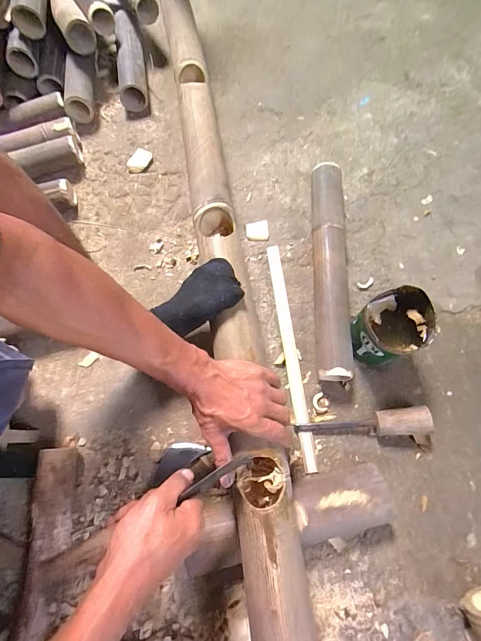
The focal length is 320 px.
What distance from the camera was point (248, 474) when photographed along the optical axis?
1.360 ft

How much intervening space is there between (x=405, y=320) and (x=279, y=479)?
0.993 feet

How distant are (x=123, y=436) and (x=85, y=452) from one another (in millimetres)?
62

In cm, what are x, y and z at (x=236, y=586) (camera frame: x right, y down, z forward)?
(-0.6, 38.1, 46.3)

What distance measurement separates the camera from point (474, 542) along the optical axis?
18.06 inches

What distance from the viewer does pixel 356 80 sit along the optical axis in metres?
0.784

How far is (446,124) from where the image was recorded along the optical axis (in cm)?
72.4

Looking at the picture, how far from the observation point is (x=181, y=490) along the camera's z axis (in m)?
0.337

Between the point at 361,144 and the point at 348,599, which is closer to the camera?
the point at 348,599

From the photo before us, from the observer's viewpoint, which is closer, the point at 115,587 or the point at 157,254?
the point at 115,587

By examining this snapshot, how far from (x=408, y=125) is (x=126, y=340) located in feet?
2.577

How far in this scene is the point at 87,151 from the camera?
75.9 centimetres

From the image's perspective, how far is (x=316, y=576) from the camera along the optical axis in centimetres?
45.8

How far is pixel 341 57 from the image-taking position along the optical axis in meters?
0.826

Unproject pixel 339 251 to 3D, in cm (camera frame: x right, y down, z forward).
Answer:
(17.5, -12.2, 57.0)

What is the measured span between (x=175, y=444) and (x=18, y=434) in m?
0.236

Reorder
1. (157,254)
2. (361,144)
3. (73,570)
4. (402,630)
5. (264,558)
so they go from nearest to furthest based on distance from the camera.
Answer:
(73,570)
(264,558)
(402,630)
(157,254)
(361,144)

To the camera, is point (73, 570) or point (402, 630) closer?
point (73, 570)

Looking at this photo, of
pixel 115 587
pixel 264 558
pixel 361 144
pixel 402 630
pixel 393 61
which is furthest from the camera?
pixel 393 61

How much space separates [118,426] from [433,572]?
51.3cm

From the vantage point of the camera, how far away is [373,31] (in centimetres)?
84.7

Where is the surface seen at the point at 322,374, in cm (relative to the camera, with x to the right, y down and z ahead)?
(12.9, 8.6, 51.0)

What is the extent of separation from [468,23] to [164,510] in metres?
1.284
